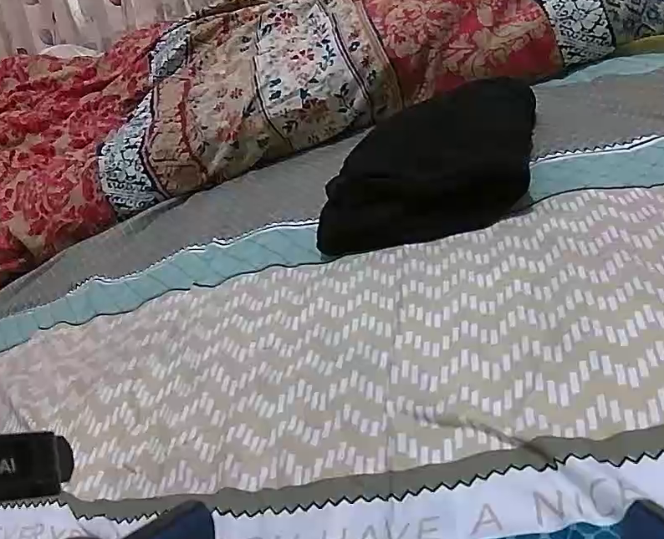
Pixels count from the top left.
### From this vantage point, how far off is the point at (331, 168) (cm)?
about 74.8 cm

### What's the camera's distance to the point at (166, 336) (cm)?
about 55.4 cm

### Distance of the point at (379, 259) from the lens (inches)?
about 21.3 in

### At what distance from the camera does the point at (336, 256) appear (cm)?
about 57.4 cm

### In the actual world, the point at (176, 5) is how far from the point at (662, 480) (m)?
about 1.428 m

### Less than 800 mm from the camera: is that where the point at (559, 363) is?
yes

